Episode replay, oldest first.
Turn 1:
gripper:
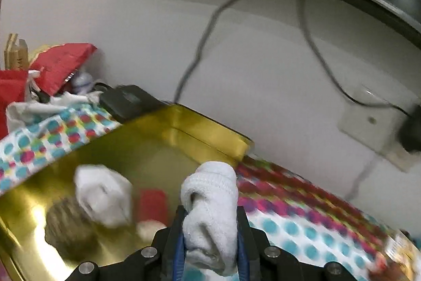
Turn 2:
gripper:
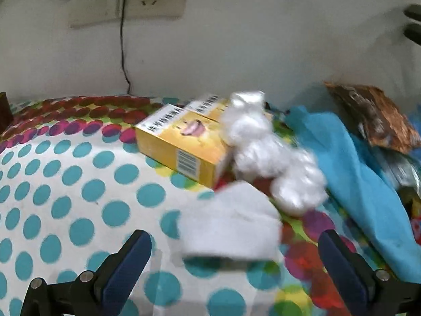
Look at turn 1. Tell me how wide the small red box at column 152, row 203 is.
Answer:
~3.3 cm.
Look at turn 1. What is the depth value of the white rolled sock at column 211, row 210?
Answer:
~10.1 cm.
